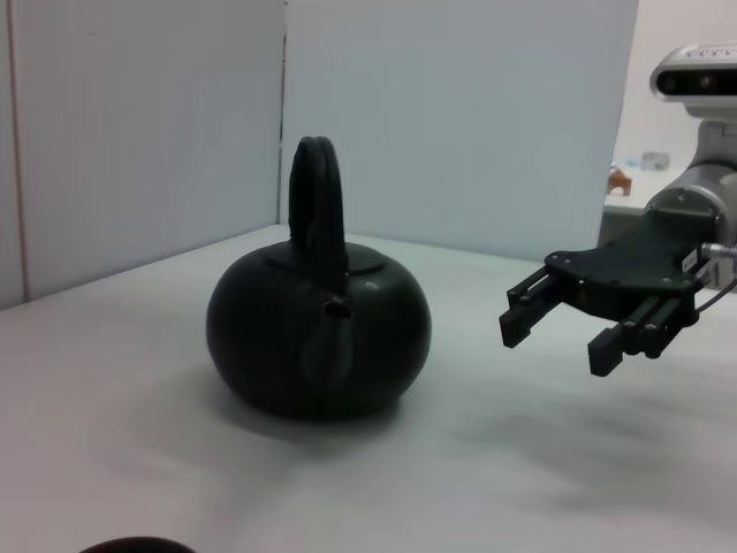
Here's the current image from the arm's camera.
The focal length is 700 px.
> whether point (644, 134) is farther from the viewer than the handle seen at (317, 196)
(yes/no)
yes
> Given 20 cm, is the pot seen at (319, 334) nearer the camera than that? (yes/no)
no
> How much larger is the depth of point (523, 249) than that of point (538, 301)?
42.2 cm
> Which is nearest the camera out of point (233, 484) and point (449, 430)?
point (233, 484)
> How far is point (357, 530) from me, looking through this camera?
30.4 cm
> Camera-to-point (562, 520) range?
32.2 cm
